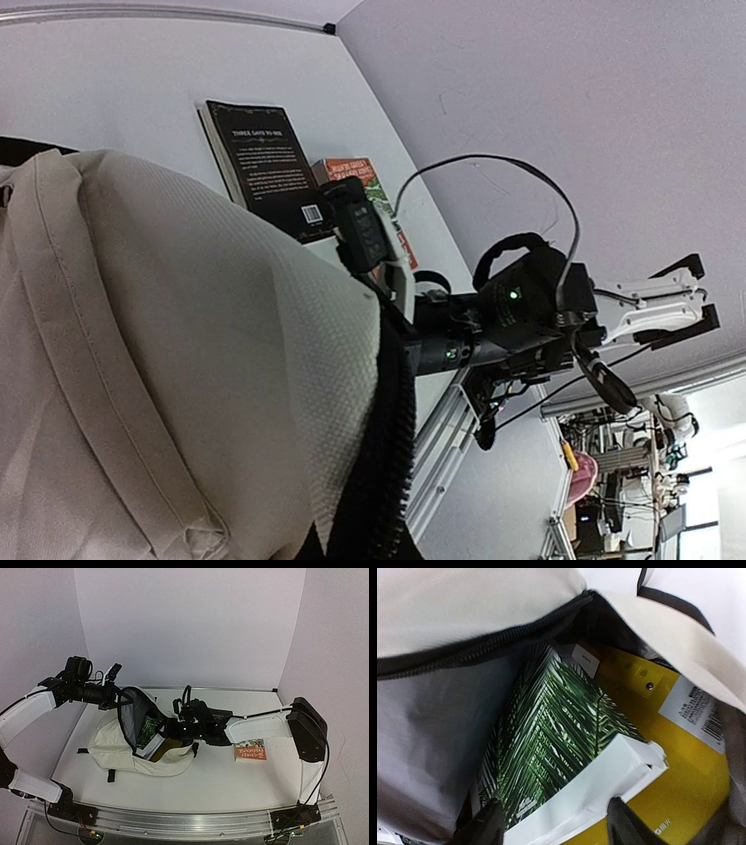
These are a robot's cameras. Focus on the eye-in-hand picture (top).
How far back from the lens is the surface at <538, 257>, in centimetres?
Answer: approx. 22.3 centimetres
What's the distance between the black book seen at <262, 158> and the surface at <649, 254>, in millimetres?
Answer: approx. 720 millimetres
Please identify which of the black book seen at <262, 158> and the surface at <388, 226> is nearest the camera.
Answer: the surface at <388, 226>
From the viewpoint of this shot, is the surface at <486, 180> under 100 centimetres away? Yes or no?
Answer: yes
